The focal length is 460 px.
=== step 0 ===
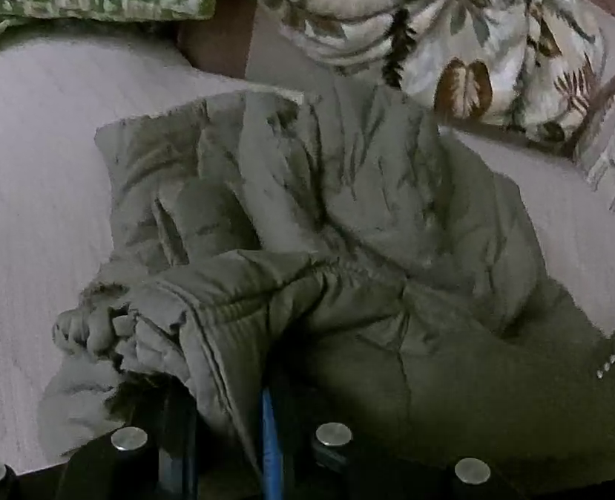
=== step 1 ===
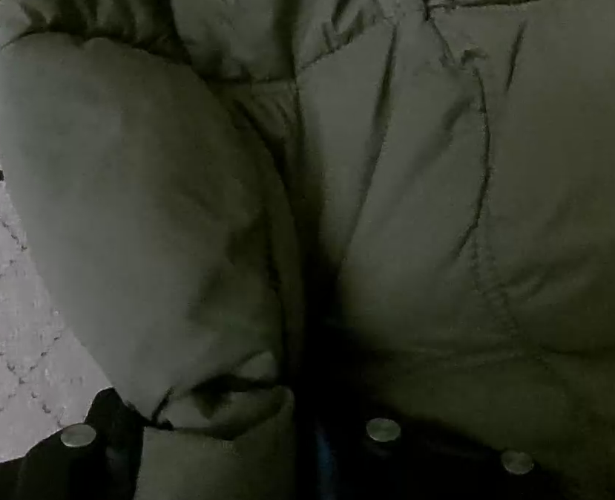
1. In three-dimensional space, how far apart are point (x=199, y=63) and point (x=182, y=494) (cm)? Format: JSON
{"estimate_cm": 10.5}
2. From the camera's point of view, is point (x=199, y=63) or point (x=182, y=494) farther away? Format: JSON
{"estimate": "point (x=199, y=63)"}
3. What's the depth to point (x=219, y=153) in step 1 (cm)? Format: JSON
{"estimate_cm": 9.4}
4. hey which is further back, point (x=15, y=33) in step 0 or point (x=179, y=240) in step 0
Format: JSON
{"estimate": "point (x=15, y=33) in step 0"}
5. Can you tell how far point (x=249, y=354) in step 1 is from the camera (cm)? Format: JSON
{"estimate_cm": 8.2}
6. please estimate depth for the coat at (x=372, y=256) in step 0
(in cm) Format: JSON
{"estimate_cm": 32.8}
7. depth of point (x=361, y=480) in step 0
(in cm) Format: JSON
{"estimate_cm": 6.9}
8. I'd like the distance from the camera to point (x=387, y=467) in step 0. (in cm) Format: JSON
{"estimate_cm": 7.2}
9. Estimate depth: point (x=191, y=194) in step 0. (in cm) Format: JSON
{"estimate_cm": 29.7}
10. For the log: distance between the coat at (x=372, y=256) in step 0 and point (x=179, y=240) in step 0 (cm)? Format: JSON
{"estimate_cm": 13.6}
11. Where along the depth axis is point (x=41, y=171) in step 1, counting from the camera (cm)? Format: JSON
{"estimate_cm": 8.3}
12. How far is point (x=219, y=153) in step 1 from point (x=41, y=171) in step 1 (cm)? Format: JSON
{"estimate_cm": 3.9}
